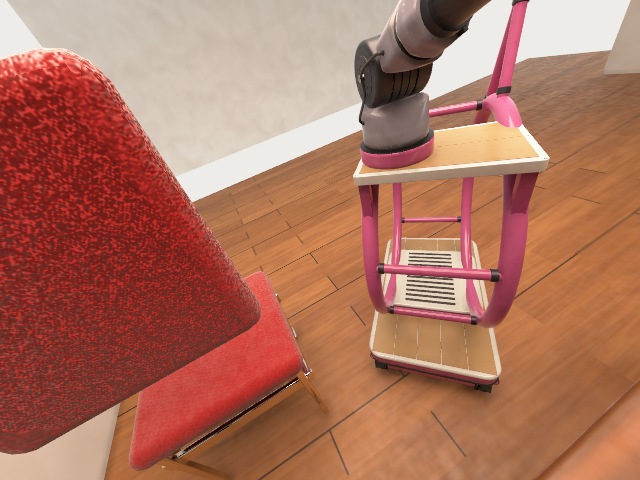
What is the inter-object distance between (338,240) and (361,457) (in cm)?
137.1

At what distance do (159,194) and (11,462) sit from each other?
4.358 feet

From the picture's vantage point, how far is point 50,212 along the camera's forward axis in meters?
0.30

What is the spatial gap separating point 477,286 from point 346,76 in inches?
231.77

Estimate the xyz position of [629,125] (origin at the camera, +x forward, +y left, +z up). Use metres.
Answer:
(2.231, -2.867, 1.061)

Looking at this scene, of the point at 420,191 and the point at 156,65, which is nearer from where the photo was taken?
the point at 420,191

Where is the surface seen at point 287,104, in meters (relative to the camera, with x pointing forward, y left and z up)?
(5.224, 0.705, 2.940)

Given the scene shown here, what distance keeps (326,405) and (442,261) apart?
2.908ft

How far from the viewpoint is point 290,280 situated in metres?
1.80

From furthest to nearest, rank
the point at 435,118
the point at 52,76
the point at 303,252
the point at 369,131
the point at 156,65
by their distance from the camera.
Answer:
the point at 156,65, the point at 435,118, the point at 303,252, the point at 369,131, the point at 52,76

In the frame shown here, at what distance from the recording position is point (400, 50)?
39.9 centimetres

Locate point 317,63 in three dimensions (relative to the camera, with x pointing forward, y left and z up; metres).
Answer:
(5.097, 0.053, 3.736)

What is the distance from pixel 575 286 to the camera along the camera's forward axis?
4.076ft

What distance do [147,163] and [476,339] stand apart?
1217mm

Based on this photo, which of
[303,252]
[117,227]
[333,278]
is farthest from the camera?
[303,252]

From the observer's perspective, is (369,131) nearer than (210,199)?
Yes

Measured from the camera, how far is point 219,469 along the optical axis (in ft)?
3.39

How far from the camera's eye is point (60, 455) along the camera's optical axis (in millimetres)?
1005

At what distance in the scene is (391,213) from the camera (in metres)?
2.12

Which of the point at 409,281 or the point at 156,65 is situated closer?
the point at 409,281

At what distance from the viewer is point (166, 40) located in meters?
3.99

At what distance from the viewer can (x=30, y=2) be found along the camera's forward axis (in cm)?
326.8

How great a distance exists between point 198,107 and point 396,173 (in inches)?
208.69
